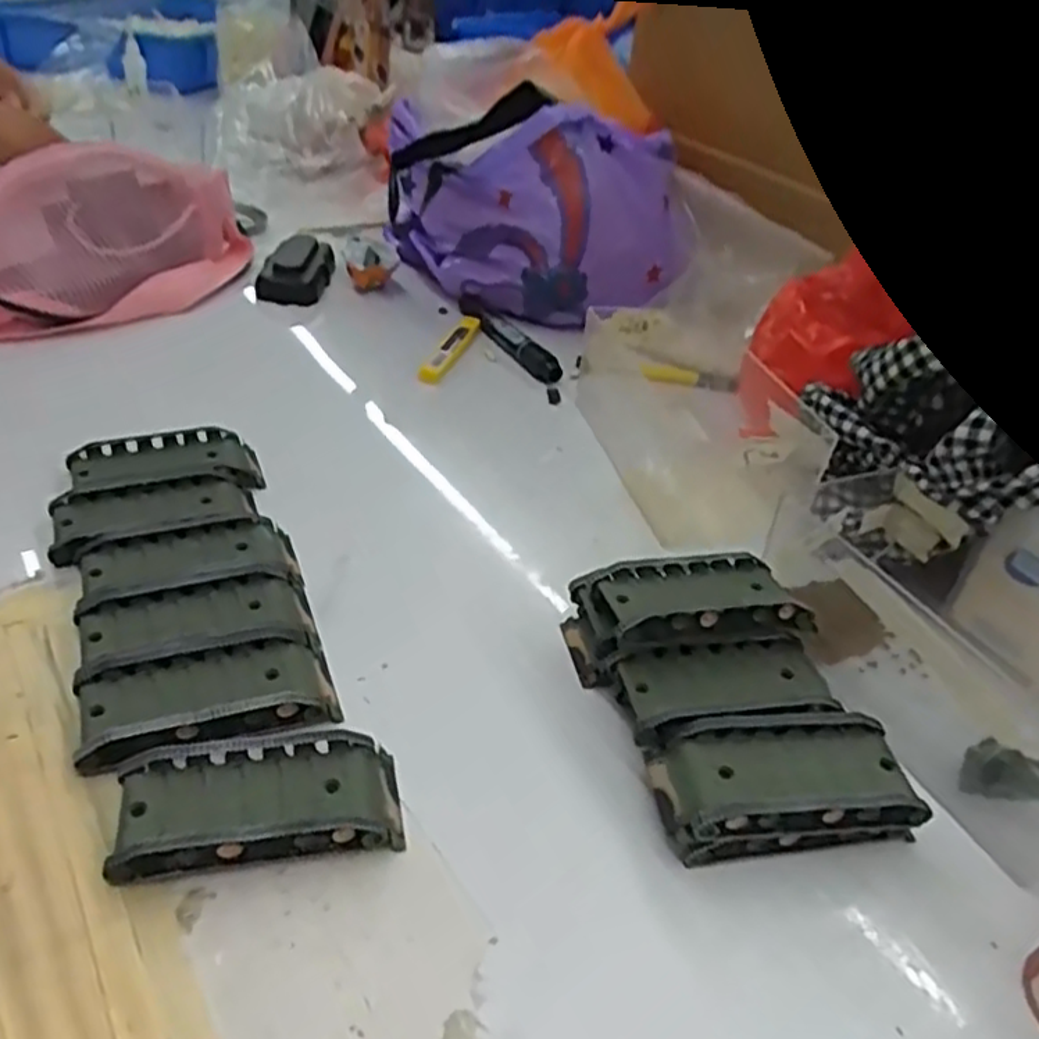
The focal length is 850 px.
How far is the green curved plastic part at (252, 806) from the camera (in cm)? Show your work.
Endpoints: (119, 819), (397, 785)
Real span ≈ 10.2 cm
Span in pixels = √((397 − 119)² + (819 − 785)²) = 280 px
Depth = focal length × real span ÷ span in pixels = 850 × 10.2 ÷ 280 = 31.0 cm
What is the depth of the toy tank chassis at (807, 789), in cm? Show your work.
Endpoints: (654, 800), (901, 767)
Real span ≈ 9.7 cm
Span in pixels = √((901 − 654)² + (800 − 767)²) = 249 px
Depth = focal length × real span ÷ span in pixels = 850 × 9.7 ÷ 249 = 33.1 cm
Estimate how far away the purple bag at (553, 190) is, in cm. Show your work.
Endpoints: (390, 219), (681, 220)
Real span ≈ 23.5 cm
Span in pixels = √((681 − 390)² + (220 − 219)²) = 291 px
Depth = focal length × real span ÷ span in pixels = 850 × 23.5 ÷ 291 = 68.6 cm
